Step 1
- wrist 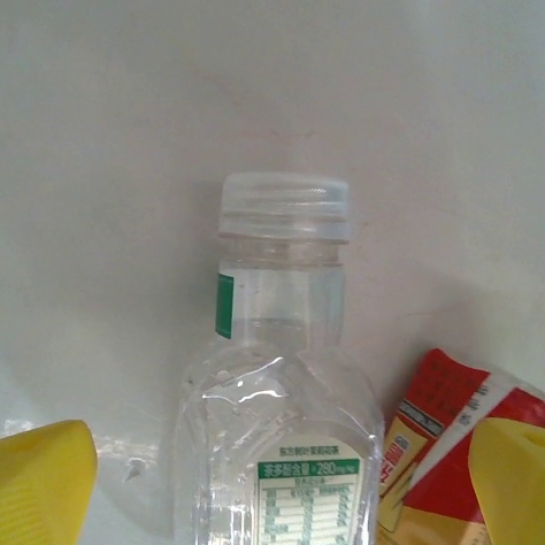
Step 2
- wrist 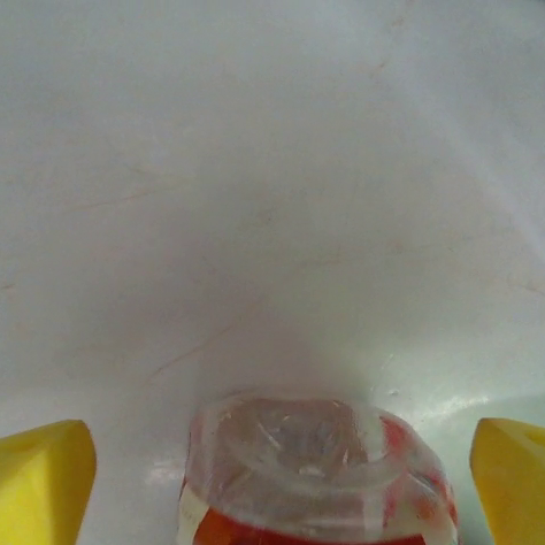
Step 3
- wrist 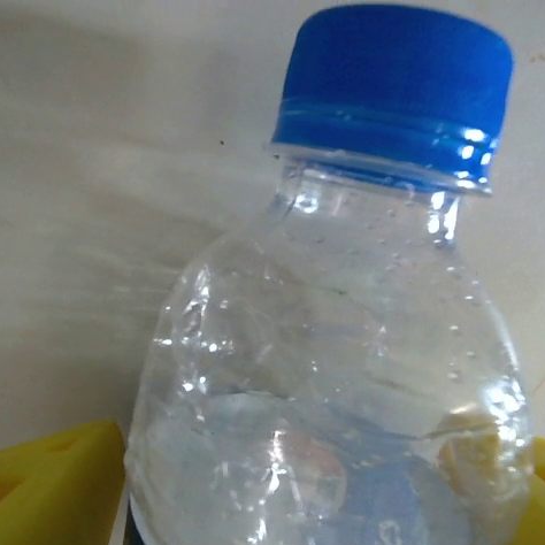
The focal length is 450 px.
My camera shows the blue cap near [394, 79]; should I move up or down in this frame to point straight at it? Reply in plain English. Up, in its own frame.
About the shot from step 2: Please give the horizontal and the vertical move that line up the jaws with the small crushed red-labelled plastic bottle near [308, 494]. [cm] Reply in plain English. Shift it 0.5 cm to the right and 0.1 cm down.
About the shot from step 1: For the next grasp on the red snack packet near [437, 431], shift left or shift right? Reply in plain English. Right for the red snack packet near [437, 431].
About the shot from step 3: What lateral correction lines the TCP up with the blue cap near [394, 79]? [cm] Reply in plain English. Maybe 1.3 cm to the right.
